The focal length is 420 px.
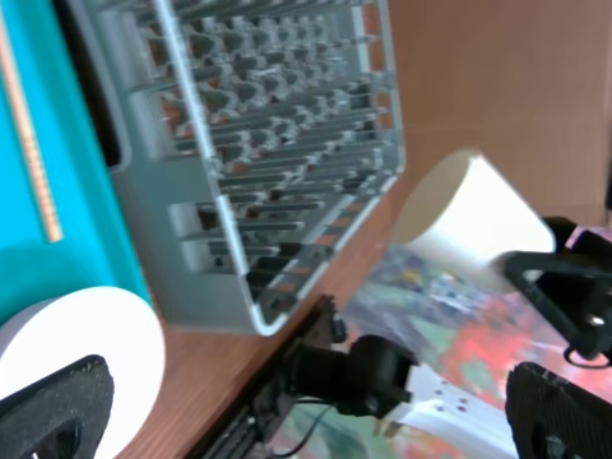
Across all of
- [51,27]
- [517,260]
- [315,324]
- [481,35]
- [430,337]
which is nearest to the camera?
[517,260]

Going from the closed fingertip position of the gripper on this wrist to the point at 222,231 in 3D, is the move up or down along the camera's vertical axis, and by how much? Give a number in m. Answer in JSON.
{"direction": "up", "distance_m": 0.033}

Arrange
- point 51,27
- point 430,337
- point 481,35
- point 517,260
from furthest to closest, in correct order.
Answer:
point 430,337 → point 481,35 → point 51,27 → point 517,260

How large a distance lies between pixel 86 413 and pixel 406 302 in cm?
104.4

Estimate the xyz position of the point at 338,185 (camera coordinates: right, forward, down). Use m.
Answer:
(0.046, 0.584, -0.062)

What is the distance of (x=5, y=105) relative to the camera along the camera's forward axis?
0.267 meters

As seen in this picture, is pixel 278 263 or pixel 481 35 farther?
pixel 481 35

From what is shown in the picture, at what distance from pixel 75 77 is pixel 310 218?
0.321 metres

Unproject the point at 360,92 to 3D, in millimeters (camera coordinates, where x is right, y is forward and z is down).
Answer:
(91, 692, -229)

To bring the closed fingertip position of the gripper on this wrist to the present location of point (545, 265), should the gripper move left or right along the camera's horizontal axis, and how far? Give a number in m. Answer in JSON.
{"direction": "right", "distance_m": 0.143}

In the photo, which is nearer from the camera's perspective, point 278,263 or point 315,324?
point 278,263

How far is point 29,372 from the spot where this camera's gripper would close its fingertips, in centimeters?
23.0

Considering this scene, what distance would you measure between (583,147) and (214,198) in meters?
0.749

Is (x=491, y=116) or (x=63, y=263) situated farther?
(x=491, y=116)

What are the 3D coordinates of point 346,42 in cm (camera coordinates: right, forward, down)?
(6.3, 64.9, -29.4)

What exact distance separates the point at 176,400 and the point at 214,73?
12.81 inches

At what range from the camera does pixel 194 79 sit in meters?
0.399

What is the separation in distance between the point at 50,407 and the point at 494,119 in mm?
879

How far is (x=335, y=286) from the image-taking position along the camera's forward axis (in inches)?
28.09

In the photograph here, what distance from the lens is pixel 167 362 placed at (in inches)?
15.23

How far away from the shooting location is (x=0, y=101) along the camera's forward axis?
0.264 metres

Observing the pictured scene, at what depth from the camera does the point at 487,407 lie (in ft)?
1.536

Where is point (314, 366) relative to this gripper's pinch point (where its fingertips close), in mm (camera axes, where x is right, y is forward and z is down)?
(10, 404, 131)

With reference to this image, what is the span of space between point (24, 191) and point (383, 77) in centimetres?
55.0

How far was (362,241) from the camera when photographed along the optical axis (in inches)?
32.54

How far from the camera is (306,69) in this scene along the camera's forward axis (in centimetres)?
57.6

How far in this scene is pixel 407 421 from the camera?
45.2 cm
